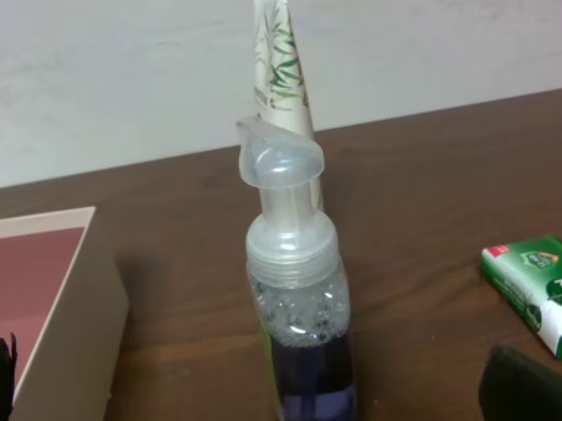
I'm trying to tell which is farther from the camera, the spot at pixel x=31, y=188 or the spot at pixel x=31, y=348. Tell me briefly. Farther: the spot at pixel x=31, y=188
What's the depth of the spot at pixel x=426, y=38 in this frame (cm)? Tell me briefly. That's 57.9 centimetres.
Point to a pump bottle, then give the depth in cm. x=297, y=310, 20.1 centimetres
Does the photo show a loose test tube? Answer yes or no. no
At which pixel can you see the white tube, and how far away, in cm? x=279, y=69, 28.8 centimetres
